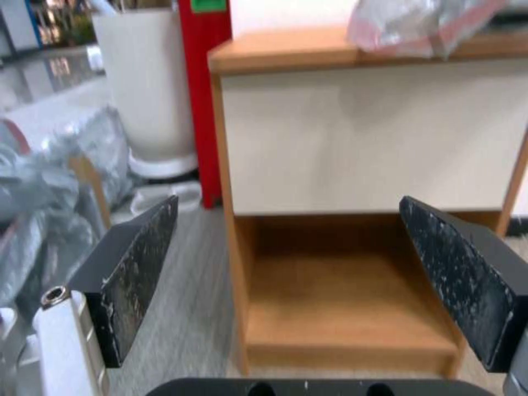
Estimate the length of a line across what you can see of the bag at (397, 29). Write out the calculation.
True size ≈ 13.3 cm
Edge pixels: (347, 29), (479, 29)
Size in pixels = 479 - 347 = 132 px
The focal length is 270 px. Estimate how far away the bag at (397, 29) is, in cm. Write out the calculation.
Distance from the camera = focal length × true size / size in pixels = 270 × 13.3 / 132 = 27.2 cm
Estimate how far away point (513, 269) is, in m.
0.076
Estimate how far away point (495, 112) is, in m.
0.304
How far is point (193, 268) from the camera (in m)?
0.744
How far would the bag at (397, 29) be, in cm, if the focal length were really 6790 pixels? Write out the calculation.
Distance from the camera = focal length × true size / size in pixels = 6790 × 13.3 / 132 = 684.1 cm
